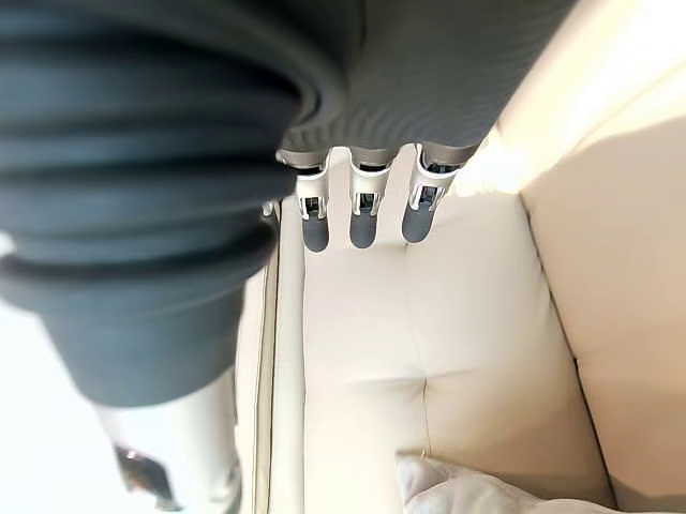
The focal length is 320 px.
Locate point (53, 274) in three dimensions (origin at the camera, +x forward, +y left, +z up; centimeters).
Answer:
(4.8, 4.2, -0.1)

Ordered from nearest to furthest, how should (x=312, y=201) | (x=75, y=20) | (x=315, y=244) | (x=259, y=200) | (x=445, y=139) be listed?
1. (x=75, y=20)
2. (x=259, y=200)
3. (x=445, y=139)
4. (x=312, y=201)
5. (x=315, y=244)

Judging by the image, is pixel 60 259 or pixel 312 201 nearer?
pixel 60 259

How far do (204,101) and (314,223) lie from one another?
0.126m

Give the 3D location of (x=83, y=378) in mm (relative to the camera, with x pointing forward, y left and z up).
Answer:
(60, 47, -20)

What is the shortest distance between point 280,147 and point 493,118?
5.5 cm

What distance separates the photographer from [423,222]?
6.97 inches

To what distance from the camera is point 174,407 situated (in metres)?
0.064

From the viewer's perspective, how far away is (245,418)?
521mm

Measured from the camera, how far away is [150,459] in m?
0.069

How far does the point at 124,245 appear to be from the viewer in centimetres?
4.7

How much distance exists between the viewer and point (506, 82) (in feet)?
0.214

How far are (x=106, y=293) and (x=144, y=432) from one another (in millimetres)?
33

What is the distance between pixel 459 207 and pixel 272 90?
19.18 inches

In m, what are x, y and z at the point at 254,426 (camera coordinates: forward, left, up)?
(0.515, 0.128, -0.250)

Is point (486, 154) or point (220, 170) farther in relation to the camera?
point (486, 154)

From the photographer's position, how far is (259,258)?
0.202 ft

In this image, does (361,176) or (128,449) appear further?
(361,176)

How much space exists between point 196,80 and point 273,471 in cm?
56.5

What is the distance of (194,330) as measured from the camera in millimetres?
60

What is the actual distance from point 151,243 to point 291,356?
0.538m

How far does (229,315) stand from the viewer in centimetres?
6.5

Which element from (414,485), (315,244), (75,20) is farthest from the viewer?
(414,485)
